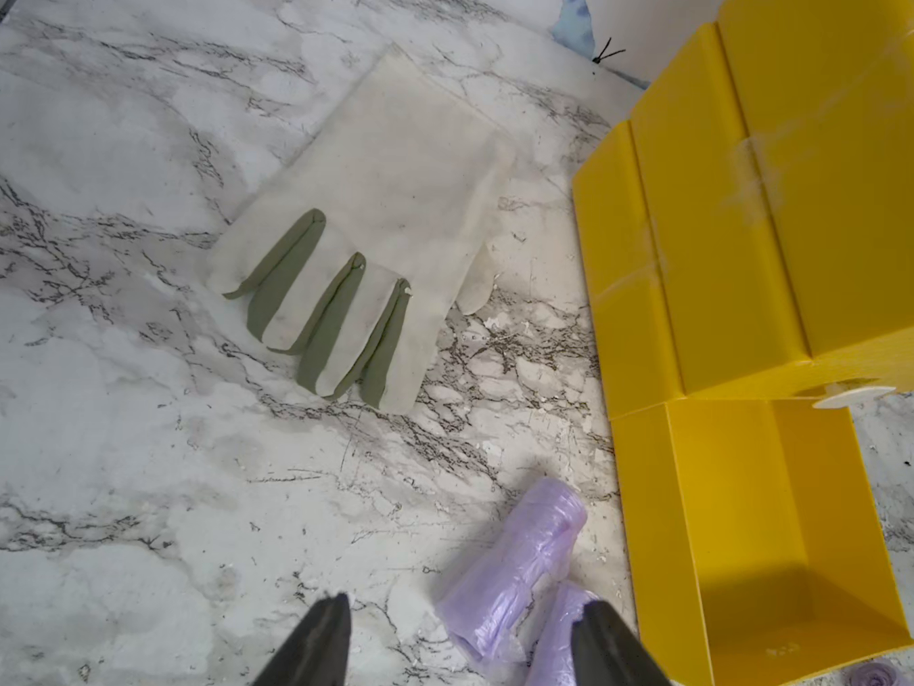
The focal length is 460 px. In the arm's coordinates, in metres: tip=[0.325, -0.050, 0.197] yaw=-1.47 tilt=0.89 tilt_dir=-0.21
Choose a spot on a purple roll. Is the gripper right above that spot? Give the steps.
Purple roll: at (480, 607)
Where the gripper would land: (339, 571)
Error right in the picture ≈ 0.072 m
Error up in the picture ≈ -0.016 m
Picture right, in the arm's axes = (cos(yaw), sin(yaw)) = (cos(-1.47), sin(-1.47)) = (0.101, -0.995)
Picture up, in the arm's axes = (-sin(yaw), cos(yaw)) = (0.995, 0.101)
Move = error right * picture right + error up * picture up = 0.072 * (0.101, -0.995) + (-0.016) * (0.995, 0.101) = (-0.009, -0.073) m
Goal = tip + move = (0.325, -0.050) + (-0.009, -0.073) = (0.316, -0.123) m
Distance to move = sqrt((-0.009)^2 + (-0.073)^2) = 0.074 m
Lined up (within 0.02 m)? 0.074 >= 0.02, so no
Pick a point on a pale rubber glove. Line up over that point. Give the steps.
Pale rubber glove: at (354, 245)
Where the gripper would land: (339, 571)
Error right in the picture ≈ -0.010 m (measured parallel to the ground, though from here the point appears right of the landing spot)
Error up in the picture ≈ 0.189 m
Picture right, in the arm's axes = (cos(yaw), sin(yaw)) = (cos(-1.47), sin(-1.47)) = (0.101, -0.995)
Picture up, in the arm's axes = (-sin(yaw), cos(yaw)) = (0.995, 0.101)
Move = error right * picture right + error up * picture up = -0.010 * (0.101, -0.995) + 0.189 * (0.995, 0.101) = (0.187, 0.029) m
Goal = tip + move = (0.325, -0.050) + (0.187, 0.029) = (0.512, -0.021) m
Distance to move = sqrt(0.187^2 + 0.029^2) = 0.189 m
Already lined up (within 0.02 m)? 0.189 >= 0.02, so no
